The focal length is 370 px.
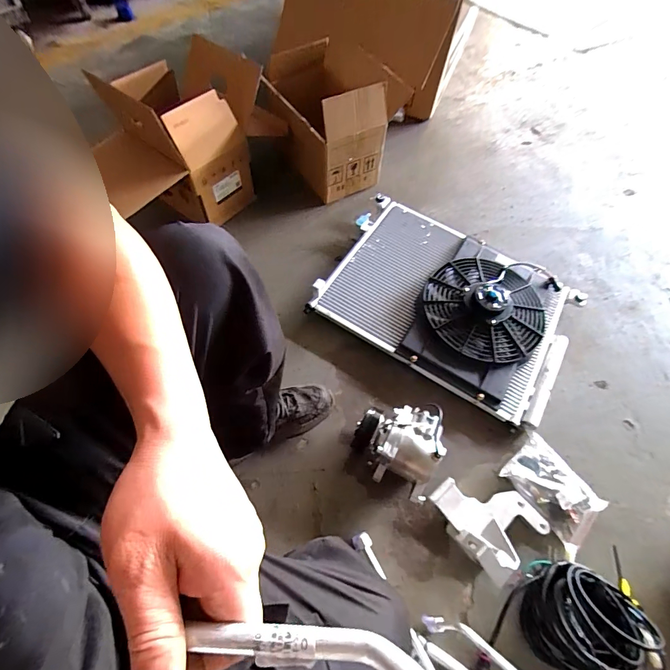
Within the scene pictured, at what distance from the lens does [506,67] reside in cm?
138.6

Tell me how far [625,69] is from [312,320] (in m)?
1.586

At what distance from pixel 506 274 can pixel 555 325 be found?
6.67 inches

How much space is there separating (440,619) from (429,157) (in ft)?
3.993

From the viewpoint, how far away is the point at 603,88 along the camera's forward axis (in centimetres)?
133.4

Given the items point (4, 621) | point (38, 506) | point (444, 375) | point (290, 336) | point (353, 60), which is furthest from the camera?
point (353, 60)

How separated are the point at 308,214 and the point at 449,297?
0.477 m

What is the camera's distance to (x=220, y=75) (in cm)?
96.8

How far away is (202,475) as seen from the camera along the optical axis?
0.692 ft

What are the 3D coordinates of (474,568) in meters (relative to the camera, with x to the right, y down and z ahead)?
(0.248, 0.417, 0.655)

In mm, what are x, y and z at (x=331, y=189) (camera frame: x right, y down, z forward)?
(-10, -418, 1057)

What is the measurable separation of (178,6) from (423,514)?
2041 millimetres

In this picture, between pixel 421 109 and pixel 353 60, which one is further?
pixel 421 109

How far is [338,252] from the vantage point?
99.6 cm

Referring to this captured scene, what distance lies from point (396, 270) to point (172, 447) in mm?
788

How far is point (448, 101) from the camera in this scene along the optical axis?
1.307 meters

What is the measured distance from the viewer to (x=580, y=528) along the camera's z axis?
2.221ft

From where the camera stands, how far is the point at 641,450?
77.3cm

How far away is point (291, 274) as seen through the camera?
0.965 meters

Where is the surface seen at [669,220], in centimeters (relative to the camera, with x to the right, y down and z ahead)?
(99.7, -34.2, 109.4)

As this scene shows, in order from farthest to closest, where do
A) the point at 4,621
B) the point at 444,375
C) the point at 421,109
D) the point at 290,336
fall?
the point at 421,109 → the point at 290,336 → the point at 444,375 → the point at 4,621

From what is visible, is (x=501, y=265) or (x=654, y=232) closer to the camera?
(x=501, y=265)

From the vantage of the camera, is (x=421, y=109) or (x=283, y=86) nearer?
(x=283, y=86)
